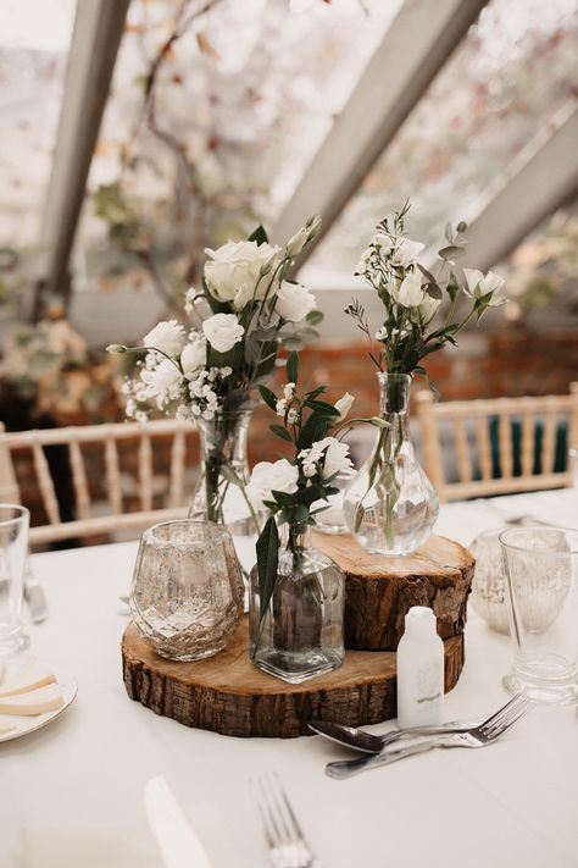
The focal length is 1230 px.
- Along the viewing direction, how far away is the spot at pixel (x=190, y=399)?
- Its depth is about 99.2 cm.
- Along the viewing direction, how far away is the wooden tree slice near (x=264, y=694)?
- Its depth is about 87.6 cm.
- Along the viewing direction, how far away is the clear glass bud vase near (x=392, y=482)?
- Its depth is about 99.1 cm.
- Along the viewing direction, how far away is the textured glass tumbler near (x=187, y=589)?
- Its depth is about 90.4 cm.
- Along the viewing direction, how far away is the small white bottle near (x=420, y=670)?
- Its depth is about 87.9 cm.
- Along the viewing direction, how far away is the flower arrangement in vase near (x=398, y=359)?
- Its depth is about 96.5 cm.
